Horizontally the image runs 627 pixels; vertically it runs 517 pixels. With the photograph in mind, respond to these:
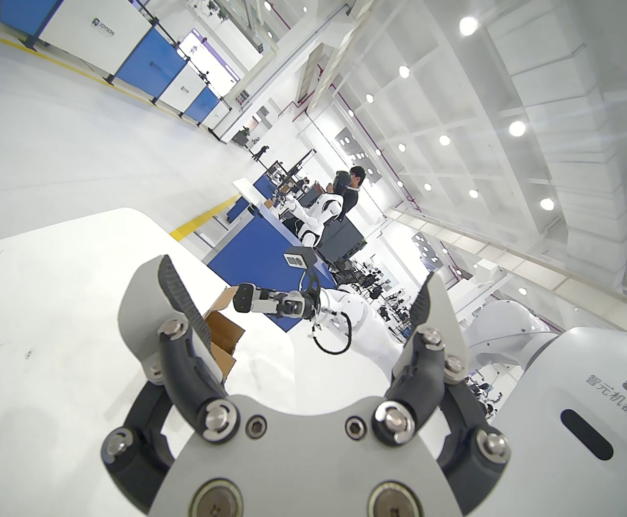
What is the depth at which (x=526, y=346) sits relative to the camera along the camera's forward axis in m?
0.425

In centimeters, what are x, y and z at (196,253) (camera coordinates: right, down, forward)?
(-95.9, -9.7, 205.1)

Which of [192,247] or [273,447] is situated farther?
[192,247]

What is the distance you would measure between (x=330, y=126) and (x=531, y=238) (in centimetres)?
534.0

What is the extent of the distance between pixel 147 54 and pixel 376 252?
19.138 ft

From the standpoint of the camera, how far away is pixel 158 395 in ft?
0.248

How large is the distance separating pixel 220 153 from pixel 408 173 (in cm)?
492.0

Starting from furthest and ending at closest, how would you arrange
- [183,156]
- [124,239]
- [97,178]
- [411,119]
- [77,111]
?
[411,119], [183,156], [77,111], [97,178], [124,239]

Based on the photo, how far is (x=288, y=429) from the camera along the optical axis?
0.058 meters

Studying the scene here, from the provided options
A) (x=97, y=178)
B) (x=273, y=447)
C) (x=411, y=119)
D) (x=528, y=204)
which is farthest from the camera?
(x=411, y=119)

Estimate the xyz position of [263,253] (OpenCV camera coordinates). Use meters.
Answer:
(-0.215, -0.056, 1.201)

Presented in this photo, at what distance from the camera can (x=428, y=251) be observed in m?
6.208

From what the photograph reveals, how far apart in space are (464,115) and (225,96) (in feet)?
16.582

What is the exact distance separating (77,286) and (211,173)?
4260mm

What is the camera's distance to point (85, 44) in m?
2.422

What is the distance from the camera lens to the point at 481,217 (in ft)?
17.428

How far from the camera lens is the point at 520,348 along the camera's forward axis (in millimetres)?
436

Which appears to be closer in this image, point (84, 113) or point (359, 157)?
point (84, 113)

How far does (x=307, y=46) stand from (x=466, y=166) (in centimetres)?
405.2

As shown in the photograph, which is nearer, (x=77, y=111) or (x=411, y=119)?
(x=77, y=111)

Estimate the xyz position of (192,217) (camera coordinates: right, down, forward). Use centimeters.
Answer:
(-118.7, -49.5, 243.2)

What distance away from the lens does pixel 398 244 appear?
242.45 inches

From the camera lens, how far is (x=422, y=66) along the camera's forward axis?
149.47 inches
